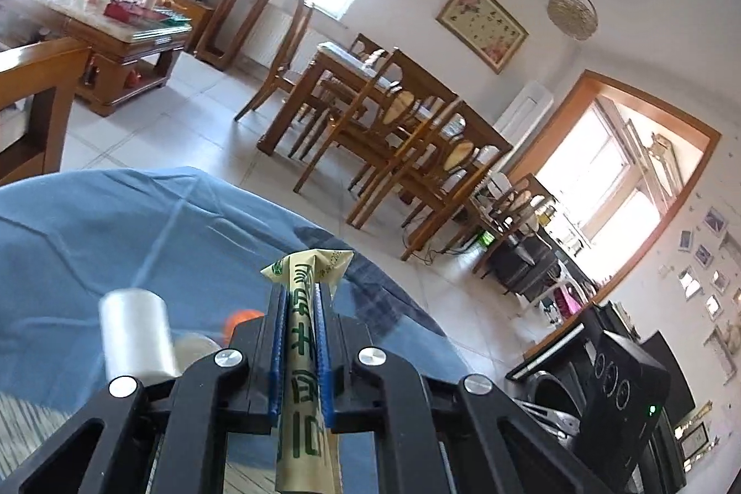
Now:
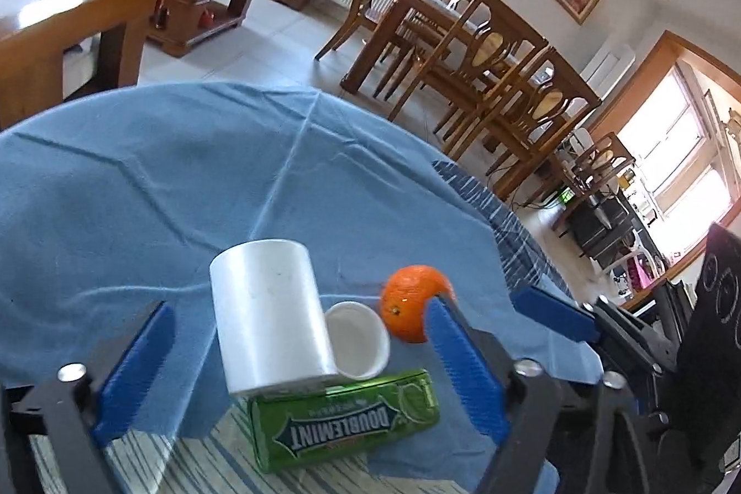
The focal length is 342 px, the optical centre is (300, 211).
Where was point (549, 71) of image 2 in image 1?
[462, 122]
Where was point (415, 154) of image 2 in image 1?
[278, 223]
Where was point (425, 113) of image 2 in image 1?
[340, 170]
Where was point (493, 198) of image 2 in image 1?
[358, 256]
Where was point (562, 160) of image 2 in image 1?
[479, 206]
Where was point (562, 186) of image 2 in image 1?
[481, 230]
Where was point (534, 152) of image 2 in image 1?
[447, 201]
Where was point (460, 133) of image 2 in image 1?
[372, 189]
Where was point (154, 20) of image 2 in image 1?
[84, 79]
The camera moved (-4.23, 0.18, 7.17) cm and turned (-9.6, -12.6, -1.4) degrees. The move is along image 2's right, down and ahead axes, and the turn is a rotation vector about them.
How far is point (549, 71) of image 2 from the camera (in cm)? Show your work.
Same point in image 1: (462, 122)
Lens distortion: too large to triangulate
Depth by eye ~ 133.5 cm
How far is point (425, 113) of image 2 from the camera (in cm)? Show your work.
Same point in image 1: (340, 170)
Lens distortion: too large to triangulate
Depth by eye ~ 240.3 cm
